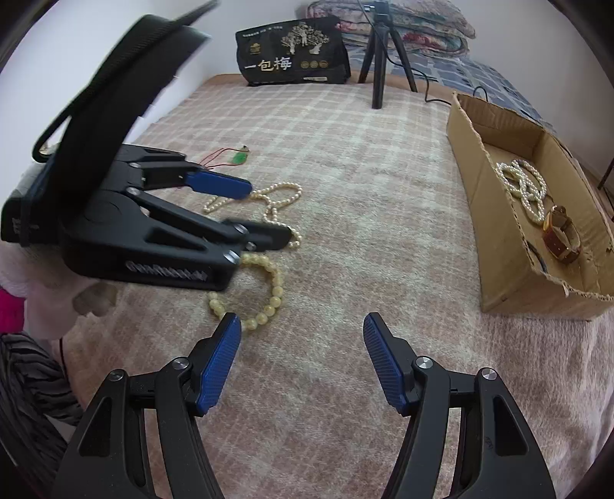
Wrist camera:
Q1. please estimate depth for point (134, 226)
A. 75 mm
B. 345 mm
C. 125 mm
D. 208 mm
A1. A

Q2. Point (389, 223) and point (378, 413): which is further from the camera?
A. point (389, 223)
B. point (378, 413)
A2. A

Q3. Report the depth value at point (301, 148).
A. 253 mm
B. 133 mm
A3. A

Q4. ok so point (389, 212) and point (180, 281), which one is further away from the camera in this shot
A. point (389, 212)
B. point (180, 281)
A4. A

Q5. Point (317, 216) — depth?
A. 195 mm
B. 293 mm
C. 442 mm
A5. A

